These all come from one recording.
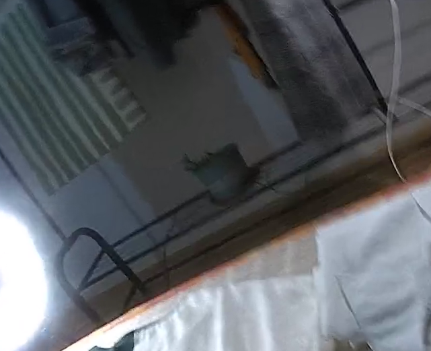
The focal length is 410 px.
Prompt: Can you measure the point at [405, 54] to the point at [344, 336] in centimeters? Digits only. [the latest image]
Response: 131.3

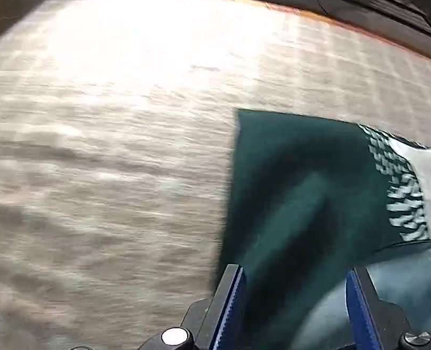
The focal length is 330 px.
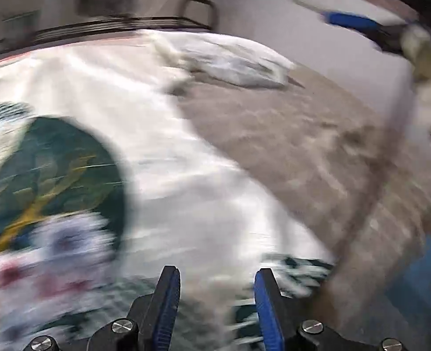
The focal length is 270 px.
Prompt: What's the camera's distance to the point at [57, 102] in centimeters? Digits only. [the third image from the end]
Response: 115.6

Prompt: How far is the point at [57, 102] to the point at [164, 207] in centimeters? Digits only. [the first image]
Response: 70.0

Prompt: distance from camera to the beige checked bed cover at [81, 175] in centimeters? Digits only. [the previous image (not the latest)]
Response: 22.8

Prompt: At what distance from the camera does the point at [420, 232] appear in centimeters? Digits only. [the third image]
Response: 24.8

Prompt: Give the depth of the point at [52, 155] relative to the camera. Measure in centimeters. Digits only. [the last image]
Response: 21.6

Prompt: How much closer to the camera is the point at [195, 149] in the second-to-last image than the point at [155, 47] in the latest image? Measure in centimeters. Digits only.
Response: 19.6

